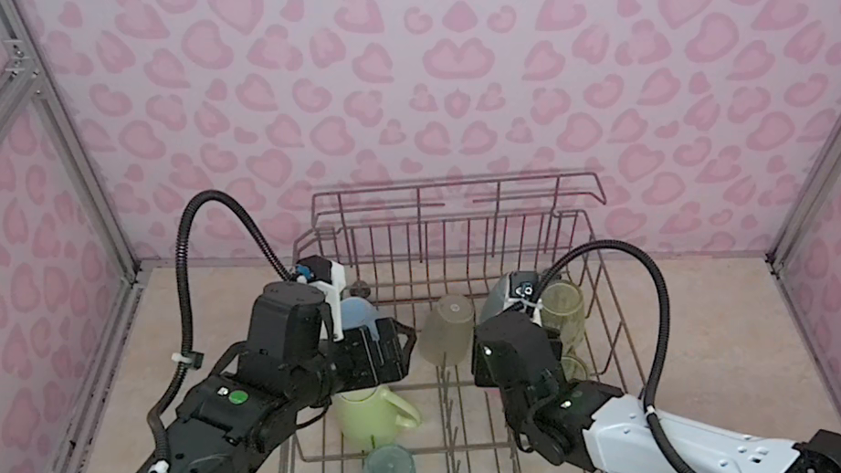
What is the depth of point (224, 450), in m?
0.530
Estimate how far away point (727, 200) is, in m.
1.174
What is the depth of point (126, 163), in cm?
110.0
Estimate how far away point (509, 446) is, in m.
0.942
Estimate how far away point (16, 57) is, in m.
0.916
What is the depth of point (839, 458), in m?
0.495
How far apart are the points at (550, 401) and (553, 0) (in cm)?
56.7
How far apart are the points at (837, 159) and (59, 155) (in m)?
1.206
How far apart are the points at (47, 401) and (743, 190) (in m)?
1.166
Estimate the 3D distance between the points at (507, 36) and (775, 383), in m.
0.667
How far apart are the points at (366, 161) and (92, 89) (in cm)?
41.5
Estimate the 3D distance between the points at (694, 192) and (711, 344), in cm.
26.2
